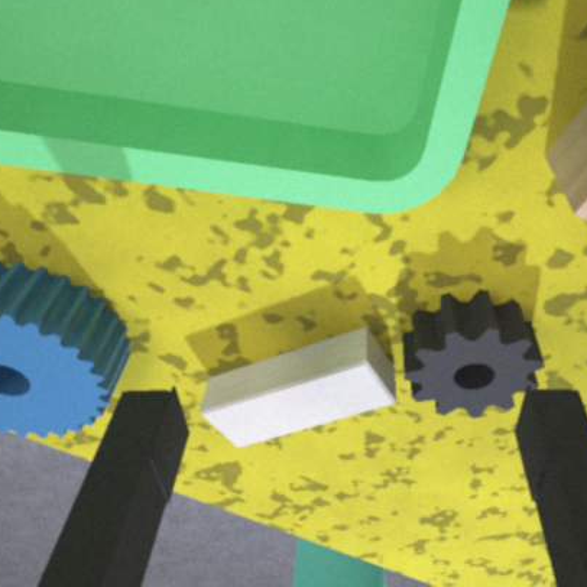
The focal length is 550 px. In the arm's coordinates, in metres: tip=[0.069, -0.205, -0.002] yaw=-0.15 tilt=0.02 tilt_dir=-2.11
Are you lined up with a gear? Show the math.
Gear: at (469, 346)
Where the gripper would land: (356, 263)
Gap right in the image ≈ 0.032 m
Gap up in the image ≈ -0.017 m
Image right, in the arm's axes = (cos(yaw), sin(yaw)) = (cos(-0.15), sin(-0.15)) = (0.989, -0.149)
Image up, in the arm's axes = (-sin(yaw), cos(yaw)) = (0.149, 0.989)
Move = gap right * image right + gap up * image up = 0.032 * (0.989, -0.149) + (-0.017) * (0.149, 0.989) = (0.029, -0.022) m
New position = tip + move = (0.069, -0.205) + (0.029, -0.022) = (0.098, -0.227) m
Distance to move = sqrt(0.029^2 + (-0.022)^2) = 0.036 m
Lined up (within 0.02 m)? 0.036 >= 0.02, so no
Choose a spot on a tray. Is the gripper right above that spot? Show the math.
Tray: at (214, 36)
Where the gripper would land: (356, 263)
Gap right in the image ≈ -0.030 m
Gap up in the image ≈ 0.065 m
Image right, in the arm's axes = (cos(yaw), sin(yaw)) = (cos(-0.15), sin(-0.15)) = (0.989, -0.149)
Image up, in the arm's axes = (-sin(yaw), cos(yaw)) = (0.149, 0.989)
Move = gap right * image right + gap up * image up = -0.030 * (0.989, -0.149) + 0.065 * (0.149, 0.989) = (-0.020, 0.069) m
New position = tip + move = (0.069, -0.205) + (-0.020, 0.069) = (0.049, -0.136) m
Distance to move = sqrt((-0.020)^2 + 0.069^2) = 0.072 m
Lined up (within 0.02 m)? 0.072 >= 0.02, so no
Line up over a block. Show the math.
Block: at (301, 389)
Where the gripper would land: (356, 263)
Gap right in the image ≈ -0.018 m
Gap up in the image ≈ -0.038 m
Image right, in the arm's axes = (cos(yaw), sin(yaw)) = (cos(-0.15), sin(-0.15)) = (0.989, -0.149)
Image up, in the arm's axes = (-sin(yaw), cos(yaw)) = (0.149, 0.989)
Move = gap right * image right + gap up * image up = -0.018 * (0.989, -0.149) + (-0.038) * (0.149, 0.989) = (-0.023, -0.035) m
New position = tip + move = (0.069, -0.205) + (-0.023, -0.035) = (0.046, -0.240) m
Distance to move = sqrt((-0.023)^2 + (-0.035)^2) = 0.042 m
Lined up before the move (within 0.02 m)? 0.042 >= 0.02, so no
